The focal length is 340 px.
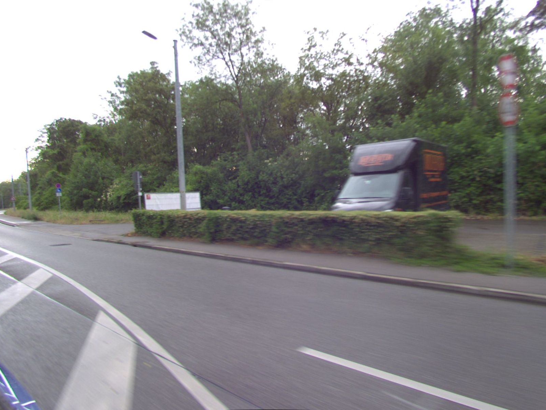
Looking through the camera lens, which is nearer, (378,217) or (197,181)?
(378,217)

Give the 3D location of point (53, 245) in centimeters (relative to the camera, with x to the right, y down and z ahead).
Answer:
(-926, 165, 1427)

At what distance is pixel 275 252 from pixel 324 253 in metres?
1.43

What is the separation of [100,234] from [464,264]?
18.1 meters

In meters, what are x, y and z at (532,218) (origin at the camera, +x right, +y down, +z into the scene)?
(12.05, 0.60, 15.90)

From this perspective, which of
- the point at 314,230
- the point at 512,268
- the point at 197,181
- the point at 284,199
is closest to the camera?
the point at 512,268

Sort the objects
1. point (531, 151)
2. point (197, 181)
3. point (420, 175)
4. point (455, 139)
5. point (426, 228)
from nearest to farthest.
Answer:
point (426, 228) → point (420, 175) → point (531, 151) → point (455, 139) → point (197, 181)

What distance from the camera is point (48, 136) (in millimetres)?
71043

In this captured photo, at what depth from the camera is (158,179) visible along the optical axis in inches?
1405

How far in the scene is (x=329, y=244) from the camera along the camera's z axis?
353 inches

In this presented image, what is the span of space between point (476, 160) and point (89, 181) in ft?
119

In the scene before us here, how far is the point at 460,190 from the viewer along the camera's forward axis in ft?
60.0

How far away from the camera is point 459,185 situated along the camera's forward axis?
700 inches

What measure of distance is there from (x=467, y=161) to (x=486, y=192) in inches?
69.5

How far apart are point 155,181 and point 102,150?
15606mm

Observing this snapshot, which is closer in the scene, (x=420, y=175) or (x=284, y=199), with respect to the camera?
(x=420, y=175)

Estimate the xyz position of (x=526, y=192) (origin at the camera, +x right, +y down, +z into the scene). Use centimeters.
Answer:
(1194, -57, 1613)

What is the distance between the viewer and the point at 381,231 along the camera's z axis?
7936mm

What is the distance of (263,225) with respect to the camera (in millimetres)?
10194

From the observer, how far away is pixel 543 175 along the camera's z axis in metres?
15.7

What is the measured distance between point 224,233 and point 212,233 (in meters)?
0.63

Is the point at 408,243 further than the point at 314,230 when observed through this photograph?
No

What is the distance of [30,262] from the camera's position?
9587 millimetres
